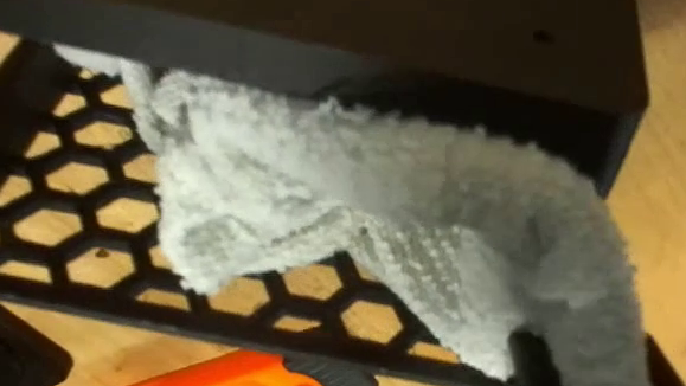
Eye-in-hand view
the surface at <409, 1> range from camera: 15cm
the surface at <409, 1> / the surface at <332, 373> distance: 25cm
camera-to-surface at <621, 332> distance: 14cm
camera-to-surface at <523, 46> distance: 15cm
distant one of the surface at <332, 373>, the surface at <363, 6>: the surface at <332, 373>
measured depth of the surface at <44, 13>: 15cm
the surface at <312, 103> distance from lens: 14cm
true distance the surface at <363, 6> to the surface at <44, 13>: 5cm
